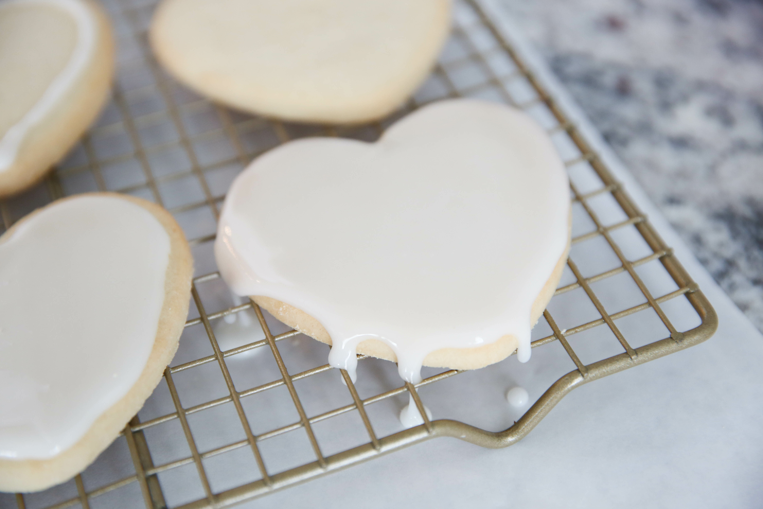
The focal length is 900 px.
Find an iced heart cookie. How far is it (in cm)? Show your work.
Position in the image: (406, 236)
Edges: (214, 252), (568, 224)
Span in pixels = sqrt((568 - 214)**2 + (252 - 224)**2) = 355 px
True span ~ 7.7 cm
Depth = focal length * true span / span in pixels = 900 * 7.7 / 355 = 19.5 cm
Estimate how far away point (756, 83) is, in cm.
25.4
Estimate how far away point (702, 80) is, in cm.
25.5
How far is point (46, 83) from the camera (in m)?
0.224
